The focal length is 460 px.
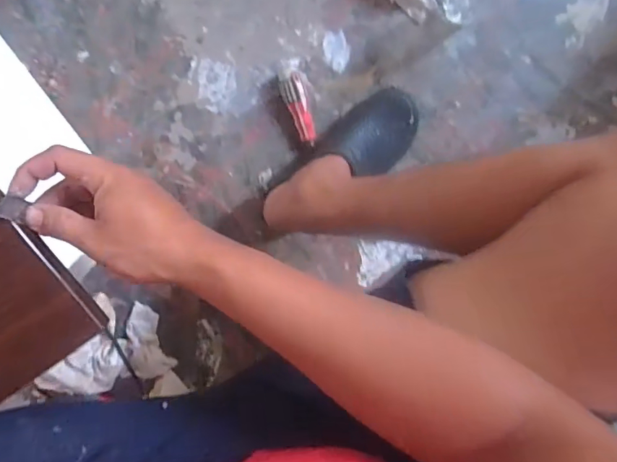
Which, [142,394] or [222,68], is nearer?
[222,68]

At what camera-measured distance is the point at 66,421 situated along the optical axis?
40.0 cm

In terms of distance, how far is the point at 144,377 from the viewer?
0.757 m

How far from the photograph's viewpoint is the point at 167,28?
2.107 ft

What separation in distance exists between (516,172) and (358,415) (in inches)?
8.97

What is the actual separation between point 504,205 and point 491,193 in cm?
1.5

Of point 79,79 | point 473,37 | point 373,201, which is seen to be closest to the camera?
point 373,201

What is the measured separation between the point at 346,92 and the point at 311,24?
4.52 inches

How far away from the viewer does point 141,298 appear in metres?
0.755

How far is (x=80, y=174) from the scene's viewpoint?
0.322 metres

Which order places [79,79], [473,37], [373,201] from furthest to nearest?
[473,37], [79,79], [373,201]

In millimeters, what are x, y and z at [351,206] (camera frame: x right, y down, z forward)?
(49, -31, 546)

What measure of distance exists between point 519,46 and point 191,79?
515 mm

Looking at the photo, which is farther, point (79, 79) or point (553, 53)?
point (553, 53)

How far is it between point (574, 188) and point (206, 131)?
1.646ft

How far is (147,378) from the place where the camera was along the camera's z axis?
0.760m

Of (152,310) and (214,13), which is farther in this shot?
(152,310)

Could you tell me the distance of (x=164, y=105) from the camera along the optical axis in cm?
67.2

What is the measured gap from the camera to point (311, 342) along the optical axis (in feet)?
1.085

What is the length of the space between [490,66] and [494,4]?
0.091 metres

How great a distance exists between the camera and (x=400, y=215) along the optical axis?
0.502m

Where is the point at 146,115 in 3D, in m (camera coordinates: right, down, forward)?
(-0.248, -0.177, 0.674)

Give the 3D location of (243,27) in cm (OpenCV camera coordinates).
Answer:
(-9.7, -30.5, 65.8)
